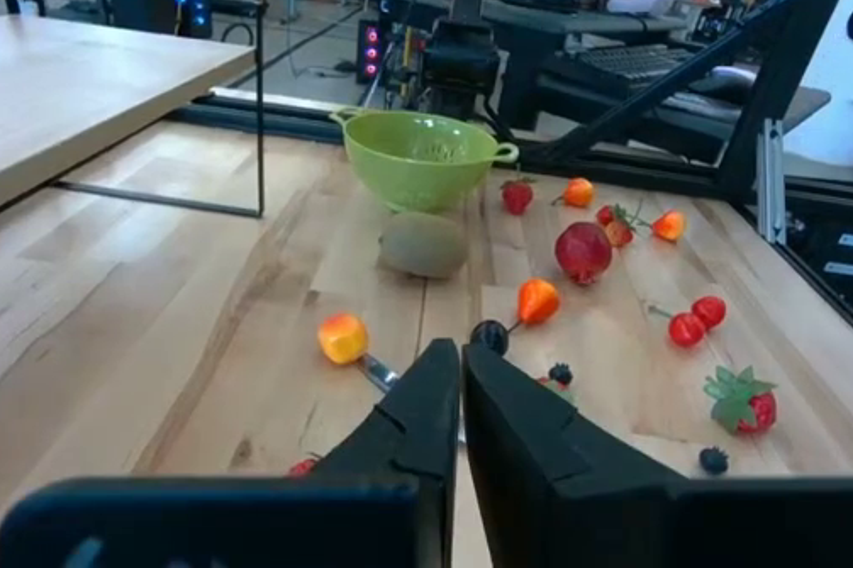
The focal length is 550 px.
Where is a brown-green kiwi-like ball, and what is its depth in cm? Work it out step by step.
Location: (423, 243)
Opposite edges: (382, 236), (465, 253)
Size in the image = √((465 − 382)² + (253 − 236)²) = 85 px
Physical size ≈ 6.7 cm
Depth = focal length × physical size / size in the image = 550 × 6.7 / 85 = 43.4 cm
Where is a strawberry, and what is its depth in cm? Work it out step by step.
Location: (747, 407)
Opposite edges: (740, 373), (740, 433)
Size in the image = 433 − 373 = 60 px
Physical size ≈ 3.6 cm
Depth = focal length × physical size / size in the image = 550 × 3.6 / 60 = 33.0 cm
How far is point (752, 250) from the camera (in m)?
0.575
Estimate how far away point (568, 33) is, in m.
0.875
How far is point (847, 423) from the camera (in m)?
0.355
